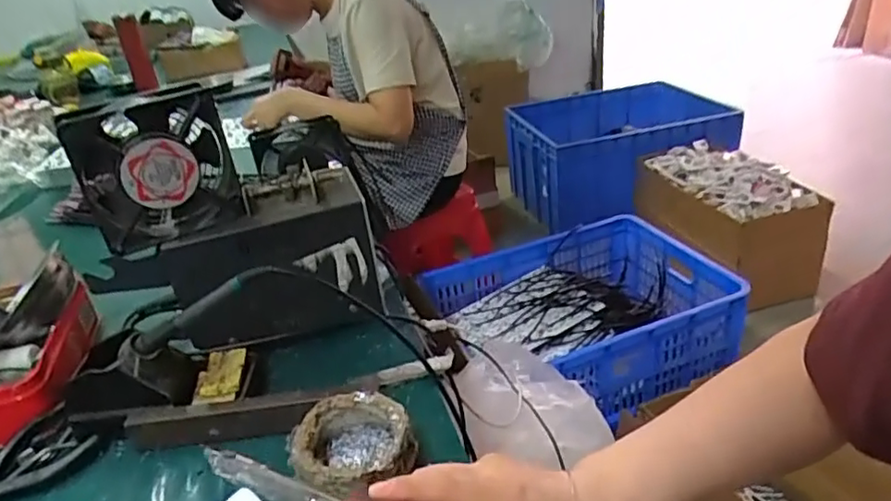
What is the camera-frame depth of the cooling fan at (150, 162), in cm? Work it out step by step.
Opposite edges: (79, 188), (230, 152)
True size across the line of sight ≈ 13.5 cm
Size in pixels = √((230 − 79)² + (188 − 152)²) = 155 px
Focal length ≈ 610 px
Depth = focal length × true size ÷ size in pixels = 610 × 13.5 ÷ 155 = 53.1 cm
